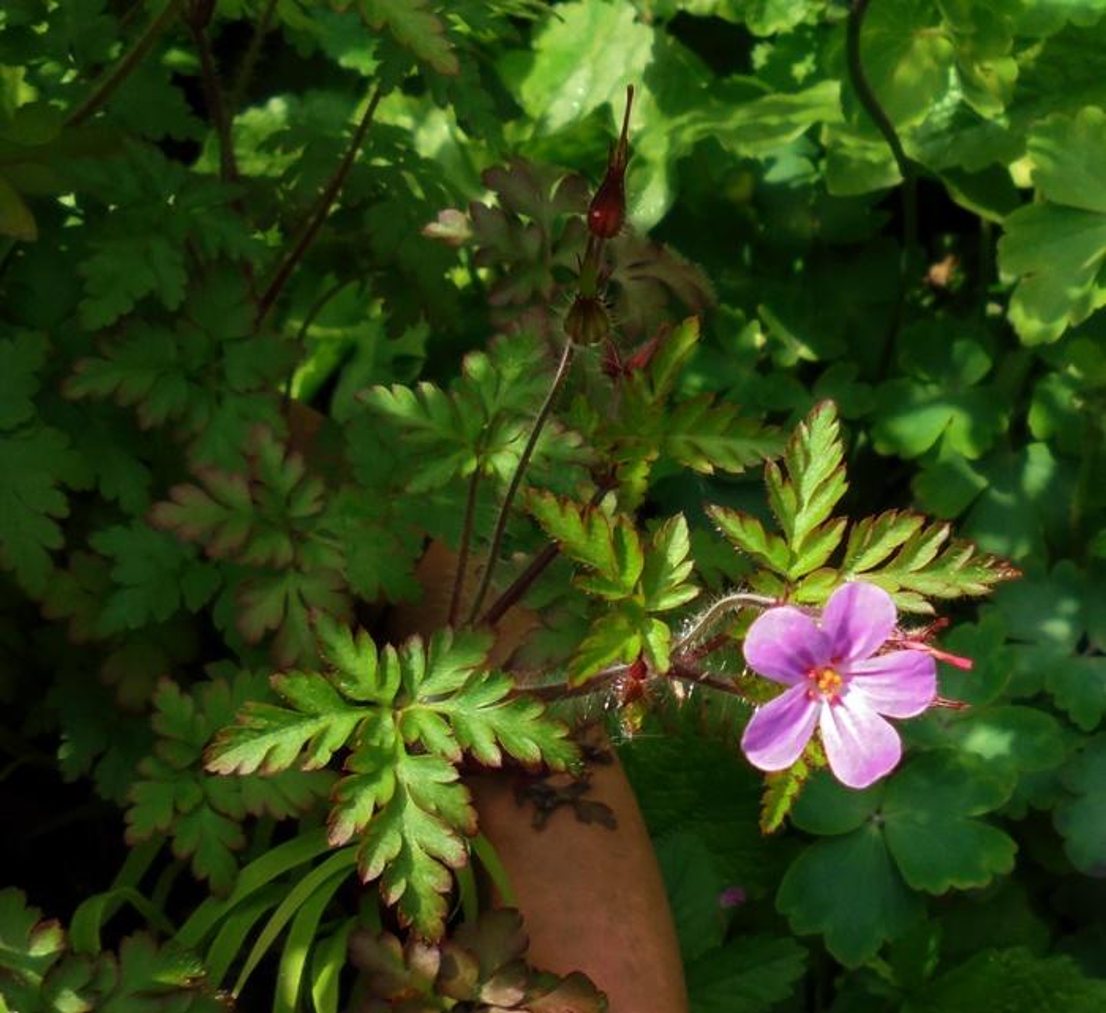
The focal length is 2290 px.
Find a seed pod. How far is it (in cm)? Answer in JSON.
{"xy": [613, 184], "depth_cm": 23.8}
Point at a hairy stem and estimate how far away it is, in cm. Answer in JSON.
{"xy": [517, 478], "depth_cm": 27.5}
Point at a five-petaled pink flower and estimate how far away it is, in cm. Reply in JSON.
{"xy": [836, 685], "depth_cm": 24.5}
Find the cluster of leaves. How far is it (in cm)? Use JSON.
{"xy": [397, 753], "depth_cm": 25.7}
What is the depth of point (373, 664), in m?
0.259
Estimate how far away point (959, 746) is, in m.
0.342
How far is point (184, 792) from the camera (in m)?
0.276
